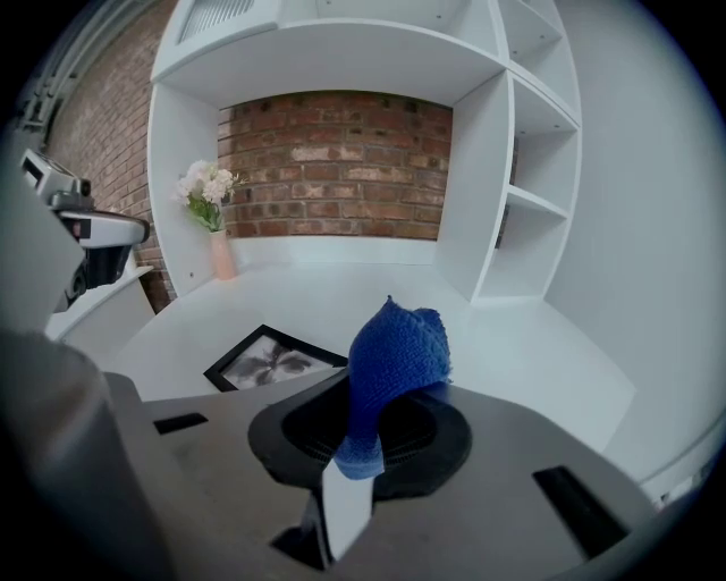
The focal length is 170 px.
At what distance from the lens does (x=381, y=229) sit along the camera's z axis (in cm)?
57.6

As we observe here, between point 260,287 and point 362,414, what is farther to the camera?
point 260,287

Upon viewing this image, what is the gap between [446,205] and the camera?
45.0 centimetres

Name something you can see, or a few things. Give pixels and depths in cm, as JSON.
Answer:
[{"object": "brick wall", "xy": [334, 165], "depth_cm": 46.7}, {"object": "bunched blue cloth", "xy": [398, 355], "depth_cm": 7.5}]

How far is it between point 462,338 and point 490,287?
0.242 meters

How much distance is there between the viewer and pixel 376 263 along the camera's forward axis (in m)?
0.537

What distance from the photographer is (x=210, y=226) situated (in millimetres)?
317

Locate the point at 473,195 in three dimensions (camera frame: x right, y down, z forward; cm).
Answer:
(24.8, -20.7, 33.0)

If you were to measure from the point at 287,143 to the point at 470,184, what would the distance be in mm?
538

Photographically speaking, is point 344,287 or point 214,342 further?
point 344,287

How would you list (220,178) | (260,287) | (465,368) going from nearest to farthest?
1. (465,368)
2. (220,178)
3. (260,287)

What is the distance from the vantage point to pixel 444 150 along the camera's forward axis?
454mm

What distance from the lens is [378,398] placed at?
0.243ft

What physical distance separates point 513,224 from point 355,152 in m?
0.571

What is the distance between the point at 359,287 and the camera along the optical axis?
0.398 meters

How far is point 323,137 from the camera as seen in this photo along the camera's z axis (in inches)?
16.64

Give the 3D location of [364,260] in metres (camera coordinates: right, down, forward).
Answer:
(-0.002, -0.081, 0.538)

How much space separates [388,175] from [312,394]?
0.593 metres
